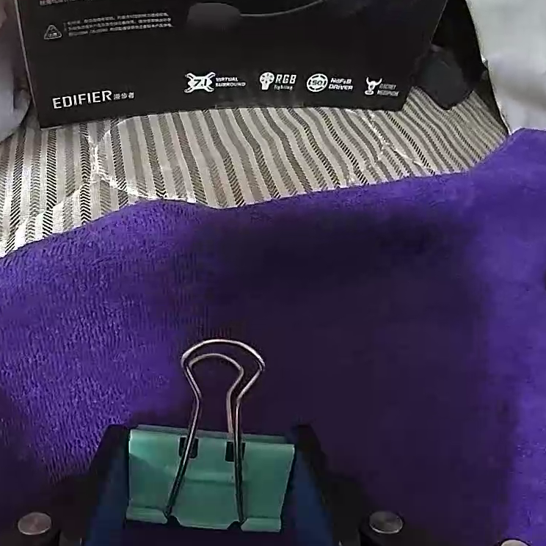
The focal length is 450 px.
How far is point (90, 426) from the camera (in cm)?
12.3
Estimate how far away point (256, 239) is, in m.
0.131
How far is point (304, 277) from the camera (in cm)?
14.5
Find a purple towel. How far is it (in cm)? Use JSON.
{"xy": [400, 314], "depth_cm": 15.3}
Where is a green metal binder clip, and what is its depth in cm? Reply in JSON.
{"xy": [200, 480], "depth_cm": 10.8}
